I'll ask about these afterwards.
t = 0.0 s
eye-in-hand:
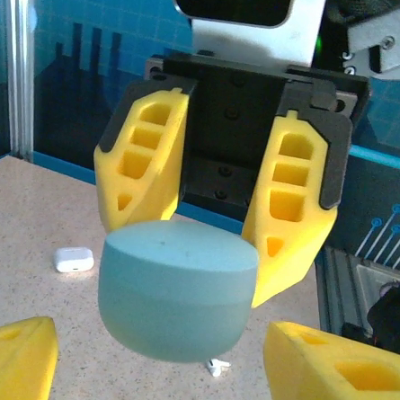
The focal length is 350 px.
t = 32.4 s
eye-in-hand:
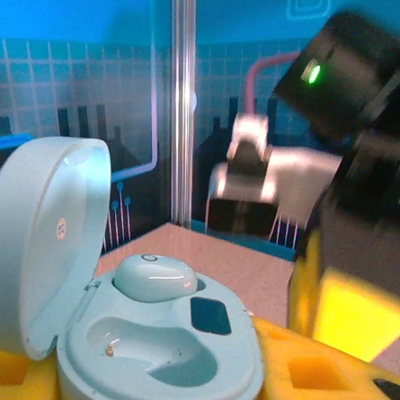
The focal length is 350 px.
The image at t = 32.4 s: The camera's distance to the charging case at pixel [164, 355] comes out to 6.5 centimeters.
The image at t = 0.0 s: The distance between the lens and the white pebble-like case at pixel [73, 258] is 53.0 centimeters.
